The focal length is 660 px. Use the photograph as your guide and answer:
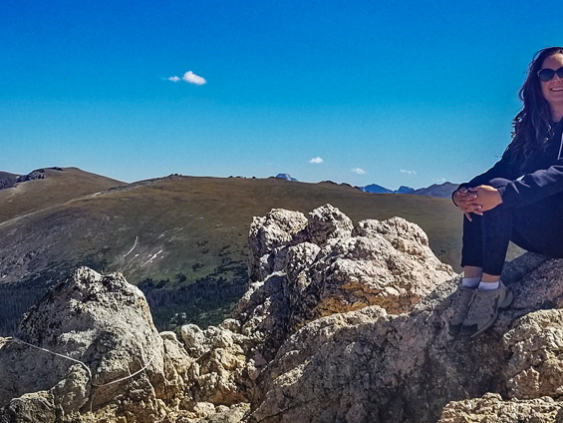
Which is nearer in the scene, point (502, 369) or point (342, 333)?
point (502, 369)

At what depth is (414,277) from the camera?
13.8 meters

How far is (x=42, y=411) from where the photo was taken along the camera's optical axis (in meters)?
13.1

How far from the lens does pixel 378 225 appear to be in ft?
59.1

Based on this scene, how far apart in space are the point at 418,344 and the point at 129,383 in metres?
7.98

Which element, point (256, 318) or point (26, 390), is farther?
point (256, 318)

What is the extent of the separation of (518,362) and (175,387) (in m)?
9.41

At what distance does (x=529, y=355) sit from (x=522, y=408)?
73 cm

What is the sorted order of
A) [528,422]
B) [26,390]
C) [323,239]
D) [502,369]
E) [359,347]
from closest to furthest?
[528,422]
[502,369]
[359,347]
[26,390]
[323,239]

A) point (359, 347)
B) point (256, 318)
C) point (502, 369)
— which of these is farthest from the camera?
point (256, 318)

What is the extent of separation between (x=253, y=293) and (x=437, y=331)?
34.1 ft

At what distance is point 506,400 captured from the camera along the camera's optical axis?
6.84m

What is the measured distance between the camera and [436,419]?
740 cm

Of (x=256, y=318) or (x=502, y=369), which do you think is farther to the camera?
(x=256, y=318)

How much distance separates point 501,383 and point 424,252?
9562mm

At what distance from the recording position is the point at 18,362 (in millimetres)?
14627

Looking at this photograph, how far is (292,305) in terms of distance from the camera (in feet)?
49.9

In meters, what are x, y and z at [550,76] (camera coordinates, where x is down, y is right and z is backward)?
(-1.50, 2.99, -7.33)

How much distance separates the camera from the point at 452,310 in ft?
26.4

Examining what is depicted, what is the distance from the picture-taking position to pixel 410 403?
7866mm

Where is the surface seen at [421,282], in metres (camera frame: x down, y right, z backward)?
(1.47, 2.87, -13.60)

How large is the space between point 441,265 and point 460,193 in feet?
30.1

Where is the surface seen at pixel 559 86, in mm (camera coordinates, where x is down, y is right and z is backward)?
(-1389, 3087, -7334)
